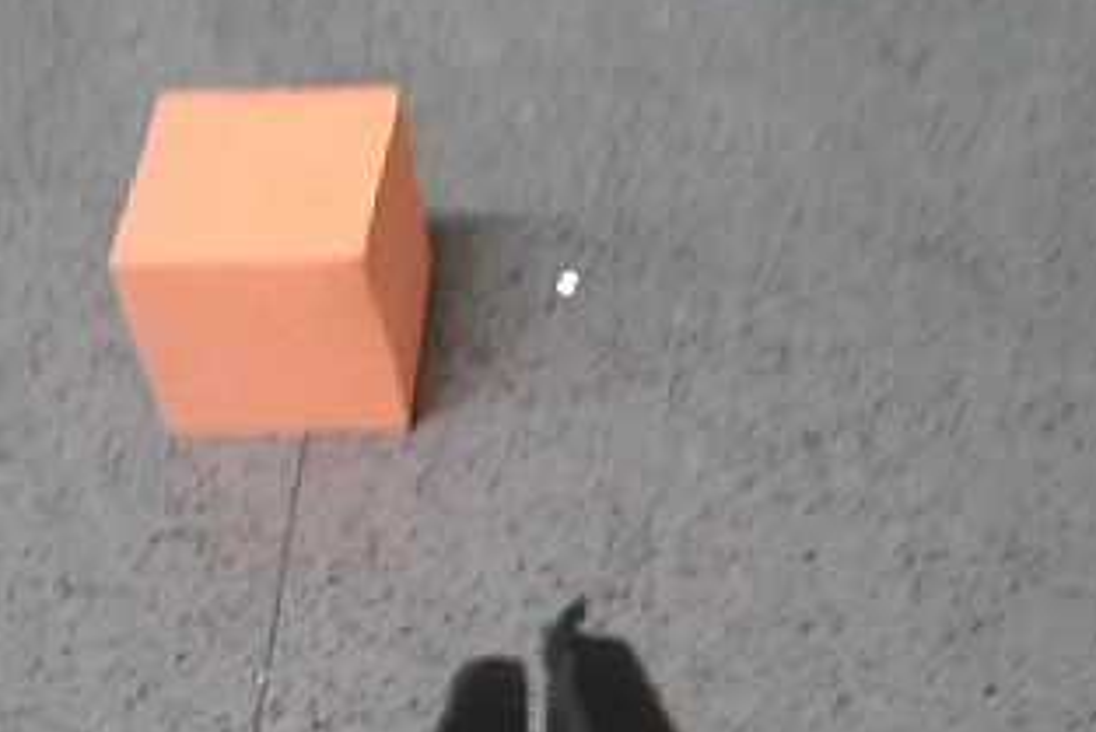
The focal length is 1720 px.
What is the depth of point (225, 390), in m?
0.413
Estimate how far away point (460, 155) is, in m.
0.492
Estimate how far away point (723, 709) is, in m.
0.363
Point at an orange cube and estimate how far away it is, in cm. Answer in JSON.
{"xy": [267, 260], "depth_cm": 38.1}
